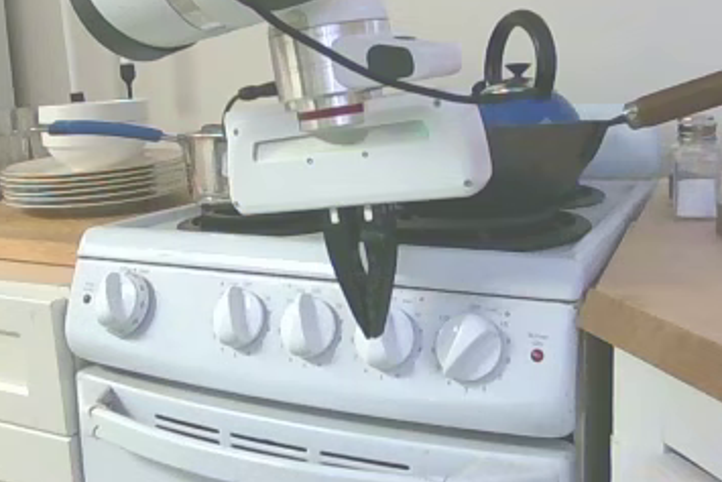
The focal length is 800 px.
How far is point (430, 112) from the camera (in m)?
0.52
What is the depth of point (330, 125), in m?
0.56
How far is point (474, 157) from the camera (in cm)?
52.3
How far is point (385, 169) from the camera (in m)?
0.55
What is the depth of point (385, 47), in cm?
52.3
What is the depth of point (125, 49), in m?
0.55
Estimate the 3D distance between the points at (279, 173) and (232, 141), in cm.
4.7
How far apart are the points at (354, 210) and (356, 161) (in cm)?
3.8
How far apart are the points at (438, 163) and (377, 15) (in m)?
0.11
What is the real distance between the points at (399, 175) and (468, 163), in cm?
5.1
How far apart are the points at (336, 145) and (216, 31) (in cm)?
12.1
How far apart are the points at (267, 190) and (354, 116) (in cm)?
9.6
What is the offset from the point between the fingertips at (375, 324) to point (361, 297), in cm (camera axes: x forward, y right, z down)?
-0.9, -1.1, -2.1
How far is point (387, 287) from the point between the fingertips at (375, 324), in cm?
3.0
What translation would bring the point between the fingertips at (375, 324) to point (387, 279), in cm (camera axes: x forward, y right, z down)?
-0.8, 0.8, -3.4
